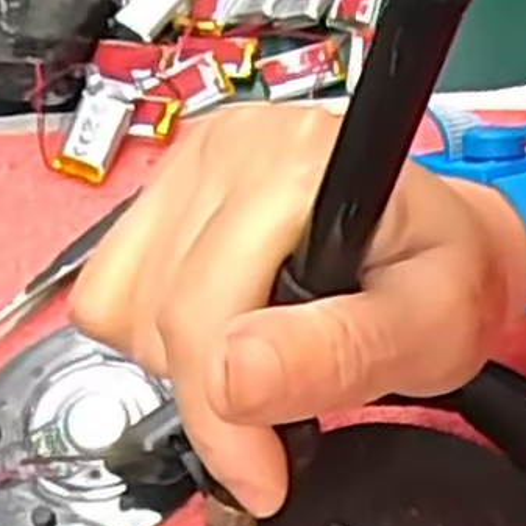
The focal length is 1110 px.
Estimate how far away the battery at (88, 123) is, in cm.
39.8
